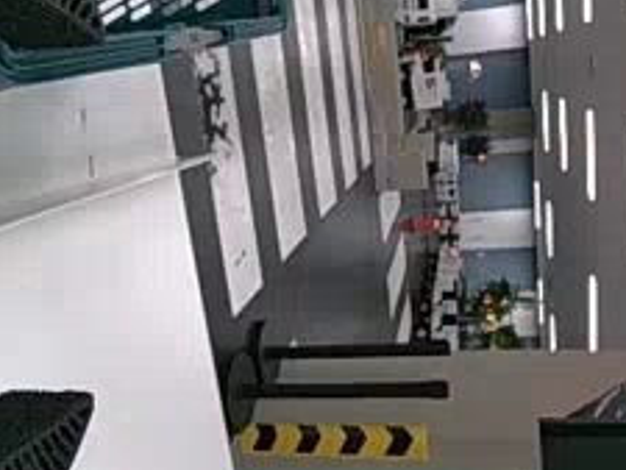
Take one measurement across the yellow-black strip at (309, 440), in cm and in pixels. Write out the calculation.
Real span ≈ 76.7 cm
Endpoints: (243, 439), (426, 444)
Span in the image = sqrt((426 - 243)^2 + (444 - 439)^2) = 183 px
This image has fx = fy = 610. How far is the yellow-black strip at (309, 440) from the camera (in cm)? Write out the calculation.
Depth = focal length * real span / span in the image = 610 * 76.7 / 183 = 255.7 cm
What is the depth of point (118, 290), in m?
0.486
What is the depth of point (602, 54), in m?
7.206
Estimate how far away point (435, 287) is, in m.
10.365
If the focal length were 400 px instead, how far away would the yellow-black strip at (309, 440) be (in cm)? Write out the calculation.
Depth = focal length * real span / span in the image = 400 * 76.7 / 183 = 167.7 cm
